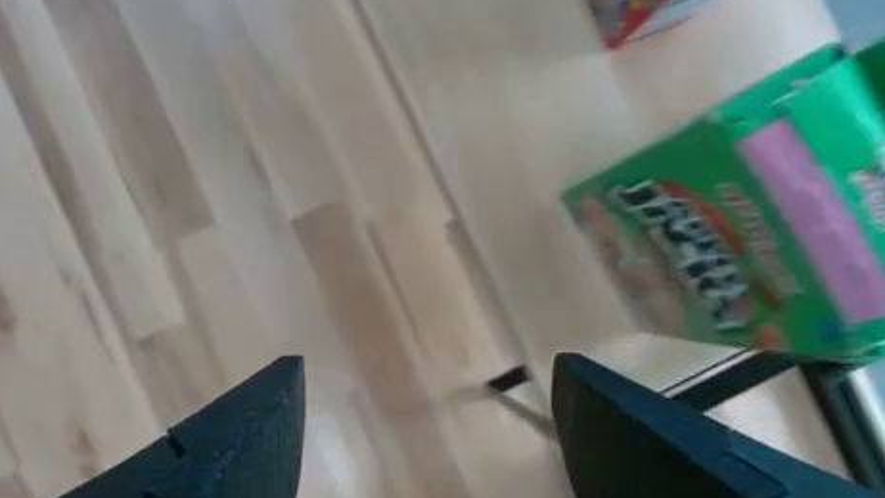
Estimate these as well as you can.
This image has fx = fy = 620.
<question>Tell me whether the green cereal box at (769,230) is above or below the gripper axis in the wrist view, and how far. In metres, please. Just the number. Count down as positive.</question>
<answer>-0.009</answer>
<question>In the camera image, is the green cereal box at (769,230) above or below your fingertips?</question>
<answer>above</answer>
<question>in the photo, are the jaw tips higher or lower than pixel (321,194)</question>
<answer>lower</answer>
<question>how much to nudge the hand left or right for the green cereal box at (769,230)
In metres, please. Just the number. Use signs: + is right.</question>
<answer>+0.092</answer>
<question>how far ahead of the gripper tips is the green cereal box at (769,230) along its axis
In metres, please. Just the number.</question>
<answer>0.059</answer>
